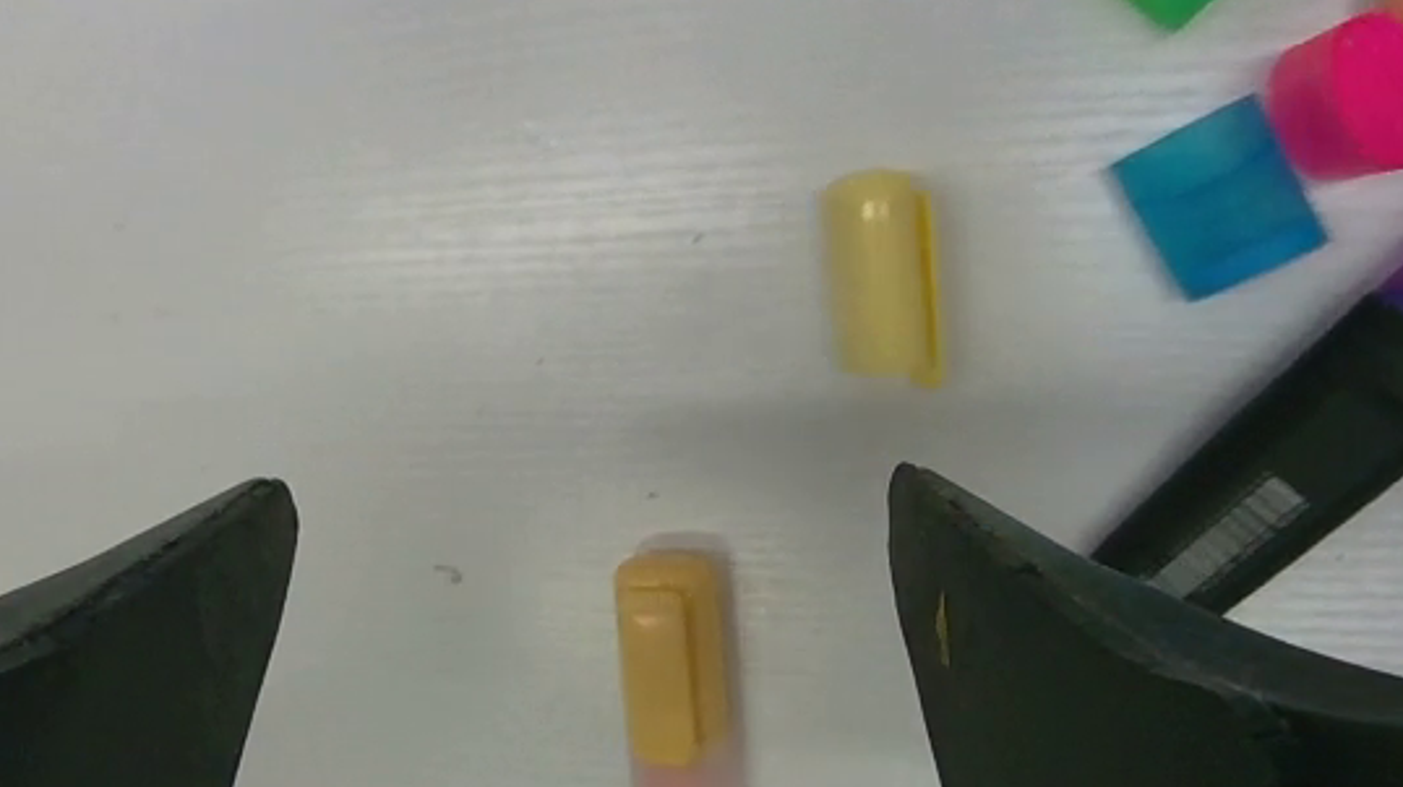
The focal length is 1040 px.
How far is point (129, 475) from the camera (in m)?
0.29
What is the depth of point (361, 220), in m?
0.26
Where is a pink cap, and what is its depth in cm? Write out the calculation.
Pixel: (1357, 89)
Edges: (1326, 32), (1388, 170)
Size in pixels = sqrt((1388 - 1326)**2 + (170 - 32)**2) = 151 px
True size ~ 2.4 cm
Distance from the camera = focal length * true size / size in pixels = 1040 * 2.4 / 151 = 16.5 cm
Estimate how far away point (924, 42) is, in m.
0.21
